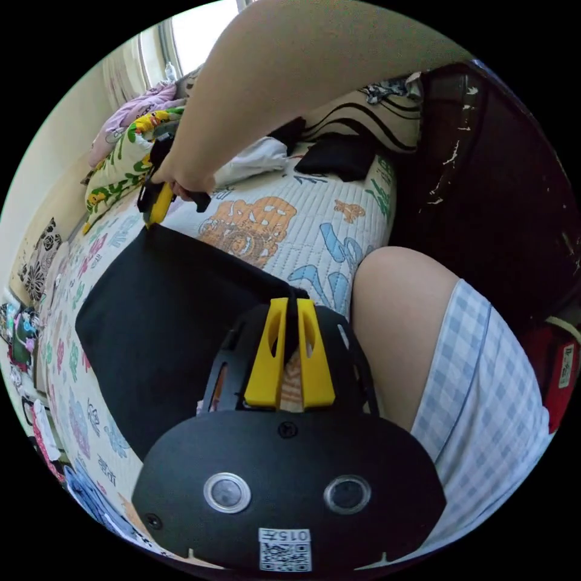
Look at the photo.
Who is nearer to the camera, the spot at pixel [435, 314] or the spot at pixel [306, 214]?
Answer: the spot at pixel [435, 314]
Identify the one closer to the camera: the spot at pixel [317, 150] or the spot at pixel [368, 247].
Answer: the spot at pixel [368, 247]
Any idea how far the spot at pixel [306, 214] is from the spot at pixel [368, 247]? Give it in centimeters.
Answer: 13.1cm
